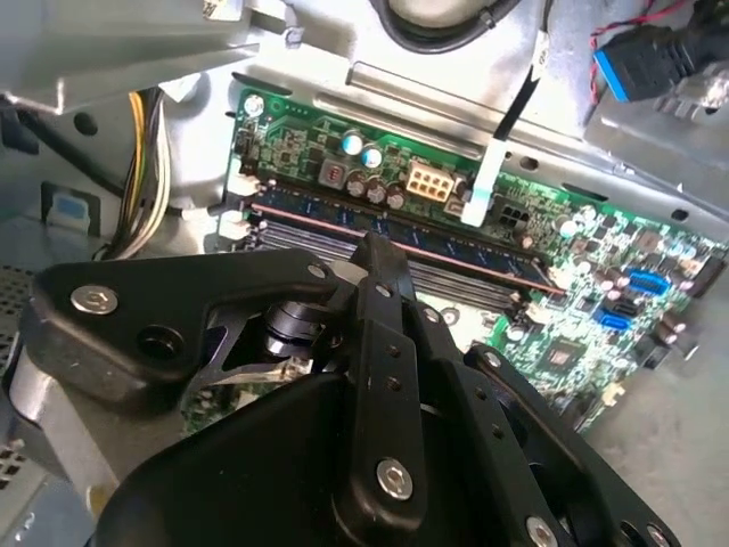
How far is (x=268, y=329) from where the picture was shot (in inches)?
4.15

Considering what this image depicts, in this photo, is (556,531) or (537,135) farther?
(537,135)

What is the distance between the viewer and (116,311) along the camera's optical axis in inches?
2.72

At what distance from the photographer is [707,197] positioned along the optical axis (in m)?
0.133

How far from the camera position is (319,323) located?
0.108m

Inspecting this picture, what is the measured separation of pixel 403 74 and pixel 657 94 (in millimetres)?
96

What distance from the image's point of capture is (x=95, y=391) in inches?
2.55

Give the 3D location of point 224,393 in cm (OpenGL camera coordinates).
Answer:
(-7.9, -6.9, -25.7)

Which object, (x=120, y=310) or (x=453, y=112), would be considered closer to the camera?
(x=120, y=310)

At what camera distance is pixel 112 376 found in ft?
0.207

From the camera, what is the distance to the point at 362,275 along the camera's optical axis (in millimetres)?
132

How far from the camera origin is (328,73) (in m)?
0.184

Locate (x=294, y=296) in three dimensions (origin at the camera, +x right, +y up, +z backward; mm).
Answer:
(-16, -5, -102)

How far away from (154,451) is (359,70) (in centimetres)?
17.2

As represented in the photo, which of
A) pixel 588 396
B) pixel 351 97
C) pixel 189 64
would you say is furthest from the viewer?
pixel 588 396

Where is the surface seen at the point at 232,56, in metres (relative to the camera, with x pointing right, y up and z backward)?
(-0.039, 0.065, -0.134)

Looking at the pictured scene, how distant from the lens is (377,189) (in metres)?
0.189

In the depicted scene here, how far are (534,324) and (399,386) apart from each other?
157mm

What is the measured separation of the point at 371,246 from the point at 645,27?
0.112 metres

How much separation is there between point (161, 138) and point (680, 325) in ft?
0.880

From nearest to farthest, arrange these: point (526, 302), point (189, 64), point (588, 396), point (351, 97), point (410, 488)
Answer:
point (410, 488) → point (189, 64) → point (351, 97) → point (526, 302) → point (588, 396)

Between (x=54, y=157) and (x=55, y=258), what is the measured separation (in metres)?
0.046

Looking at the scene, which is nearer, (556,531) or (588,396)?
(556,531)
